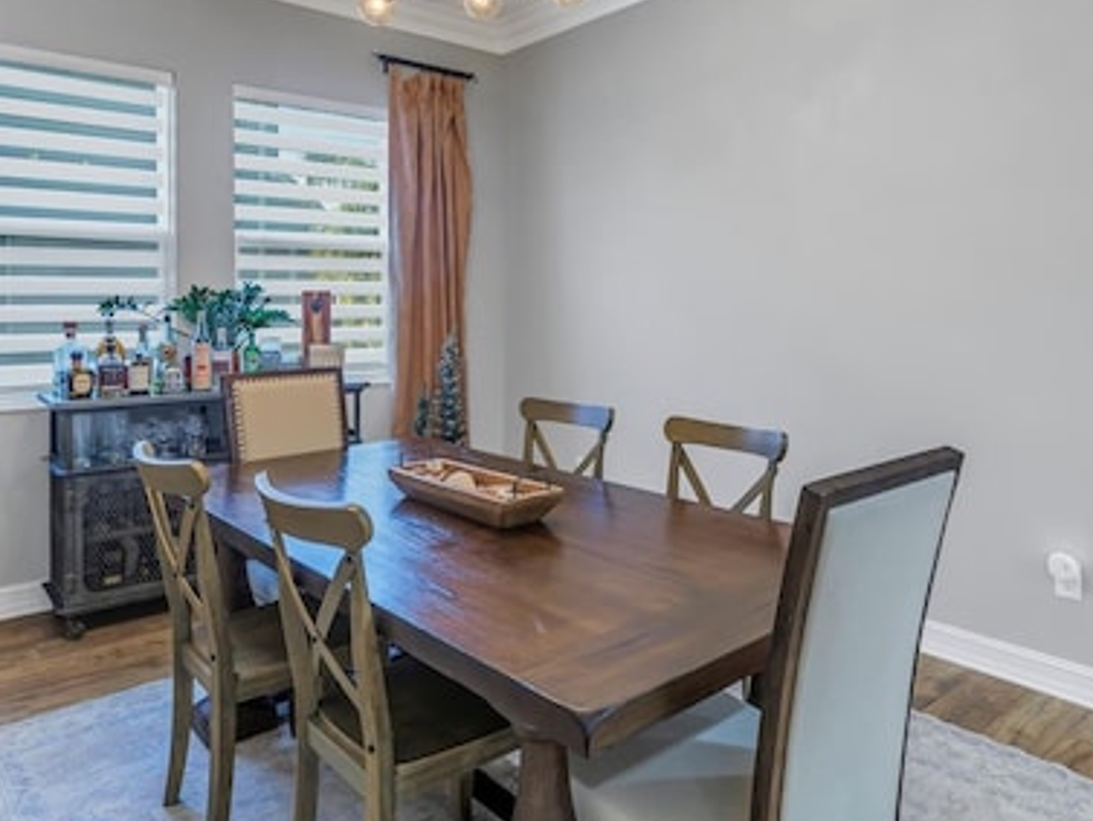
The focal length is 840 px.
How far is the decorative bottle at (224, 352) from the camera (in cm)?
374.6
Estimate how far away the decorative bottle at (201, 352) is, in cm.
360.2
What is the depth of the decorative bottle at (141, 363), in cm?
346.7
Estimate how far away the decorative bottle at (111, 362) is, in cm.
340.2
